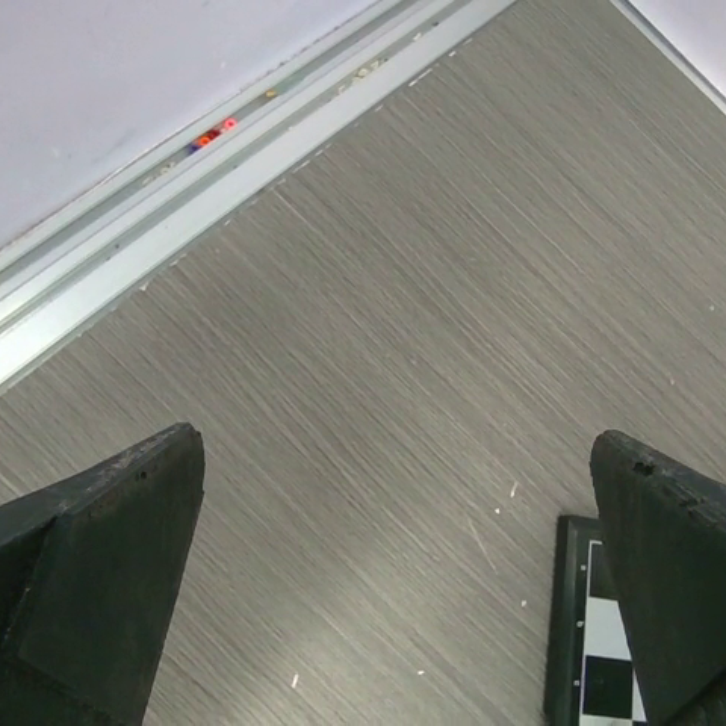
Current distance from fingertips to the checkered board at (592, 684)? 0.293 m, roughly.
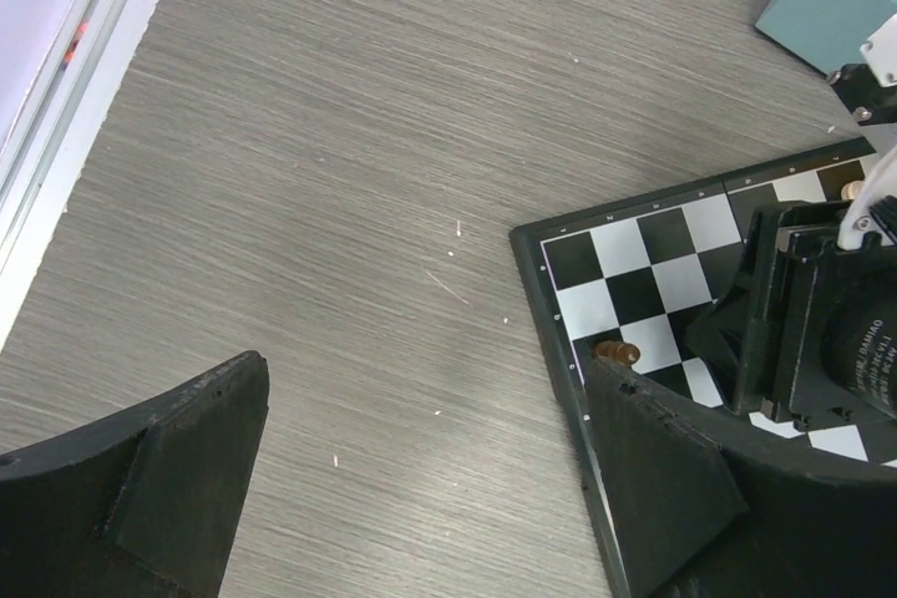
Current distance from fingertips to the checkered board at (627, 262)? 0.230 m, roughly.
